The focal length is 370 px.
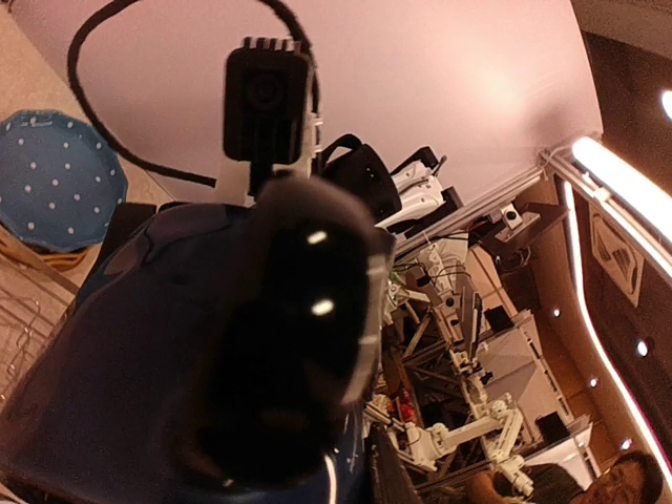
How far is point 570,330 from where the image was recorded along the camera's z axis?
3628 millimetres

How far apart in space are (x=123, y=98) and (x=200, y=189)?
9.87 inches

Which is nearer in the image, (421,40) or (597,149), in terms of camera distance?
(421,40)

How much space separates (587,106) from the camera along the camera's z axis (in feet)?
2.279

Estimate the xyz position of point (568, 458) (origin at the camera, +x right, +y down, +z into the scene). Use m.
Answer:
(2.040, 1.813, 2.475)

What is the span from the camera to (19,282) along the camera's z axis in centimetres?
29.7

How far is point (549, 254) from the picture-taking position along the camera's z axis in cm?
365.2

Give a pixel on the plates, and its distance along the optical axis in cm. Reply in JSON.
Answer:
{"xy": [53, 184], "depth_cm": 33.0}

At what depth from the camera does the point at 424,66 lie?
63.0cm

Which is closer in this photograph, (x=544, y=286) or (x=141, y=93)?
(x=141, y=93)

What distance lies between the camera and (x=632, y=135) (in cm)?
185.9

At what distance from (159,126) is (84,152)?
28.1cm

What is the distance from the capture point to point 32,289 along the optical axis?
1.017 feet

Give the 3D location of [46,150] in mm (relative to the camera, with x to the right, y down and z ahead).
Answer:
(-345, -121, 335)

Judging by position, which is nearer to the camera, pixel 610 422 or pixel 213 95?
pixel 213 95

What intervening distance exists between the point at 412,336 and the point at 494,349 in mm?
915

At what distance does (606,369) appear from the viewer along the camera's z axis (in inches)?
124.67

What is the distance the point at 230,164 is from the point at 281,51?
0.059m
